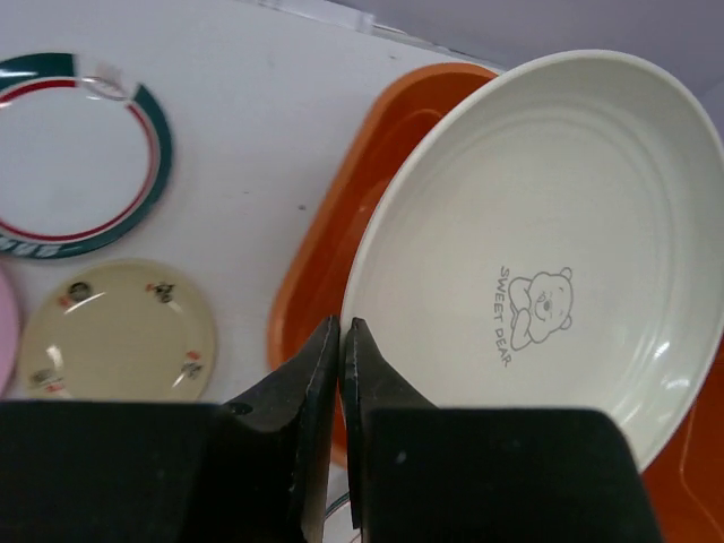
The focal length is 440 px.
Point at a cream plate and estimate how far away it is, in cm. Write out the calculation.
Location: (125, 333)
Opposite edges: (25, 330), (214, 330)
Span in pixels = 214 - 25 = 189 px
True span ≈ 15.0 cm
Depth = focal length × true span / span in pixels = 440 × 15.0 / 189 = 34.9 cm
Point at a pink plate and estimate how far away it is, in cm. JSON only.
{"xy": [8, 306], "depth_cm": 37.1}
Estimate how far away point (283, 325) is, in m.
0.246
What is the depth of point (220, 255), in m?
0.412
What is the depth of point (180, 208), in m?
0.415
